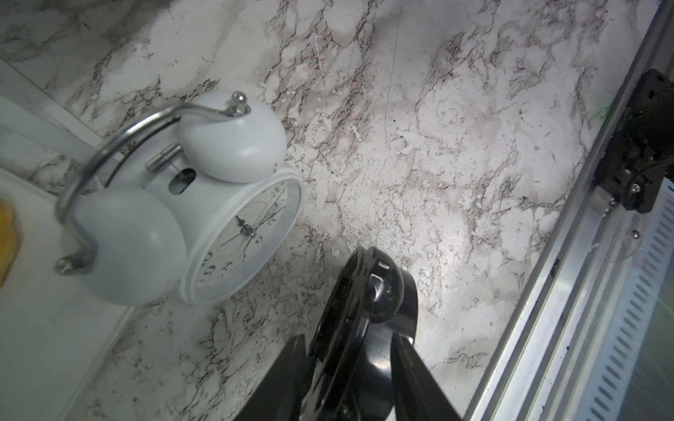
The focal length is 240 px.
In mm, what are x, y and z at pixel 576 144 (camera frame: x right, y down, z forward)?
(287, -81, 291)

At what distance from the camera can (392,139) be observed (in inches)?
10.11

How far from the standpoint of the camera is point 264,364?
7.80 inches

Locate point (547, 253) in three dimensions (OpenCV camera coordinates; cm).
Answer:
(22.2, 4.0, 25.7)

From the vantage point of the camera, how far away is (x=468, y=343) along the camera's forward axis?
0.743 ft

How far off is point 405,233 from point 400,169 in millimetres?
64

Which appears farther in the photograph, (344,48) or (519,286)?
(344,48)

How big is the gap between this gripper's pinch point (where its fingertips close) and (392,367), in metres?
0.019

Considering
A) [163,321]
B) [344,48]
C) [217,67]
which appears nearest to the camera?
[163,321]

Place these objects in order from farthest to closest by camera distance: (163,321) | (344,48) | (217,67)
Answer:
(344,48), (217,67), (163,321)

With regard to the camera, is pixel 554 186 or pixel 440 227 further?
pixel 554 186

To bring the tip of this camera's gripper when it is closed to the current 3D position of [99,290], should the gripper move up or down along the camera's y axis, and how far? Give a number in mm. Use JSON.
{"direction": "up", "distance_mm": 23}

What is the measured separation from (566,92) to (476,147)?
0.160 m

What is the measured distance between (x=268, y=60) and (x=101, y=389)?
306mm

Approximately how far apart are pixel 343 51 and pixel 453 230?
0.223 meters

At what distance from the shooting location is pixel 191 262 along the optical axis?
0.346ft

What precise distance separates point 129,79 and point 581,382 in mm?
523

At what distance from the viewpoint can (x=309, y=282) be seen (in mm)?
216

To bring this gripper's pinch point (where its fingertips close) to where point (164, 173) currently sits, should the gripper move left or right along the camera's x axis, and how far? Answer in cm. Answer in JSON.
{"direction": "left", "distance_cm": 8.0}

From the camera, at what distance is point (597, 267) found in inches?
10.29

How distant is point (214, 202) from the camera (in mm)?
108

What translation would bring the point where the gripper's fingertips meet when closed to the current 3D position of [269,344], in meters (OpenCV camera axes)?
(-0.064, 0.054, 0.106)

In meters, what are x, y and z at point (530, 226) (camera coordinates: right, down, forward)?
(0.206, 0.013, 0.260)

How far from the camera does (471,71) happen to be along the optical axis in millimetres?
290

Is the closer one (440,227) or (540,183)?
(440,227)

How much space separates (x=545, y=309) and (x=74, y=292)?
0.429 meters

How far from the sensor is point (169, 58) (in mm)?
236
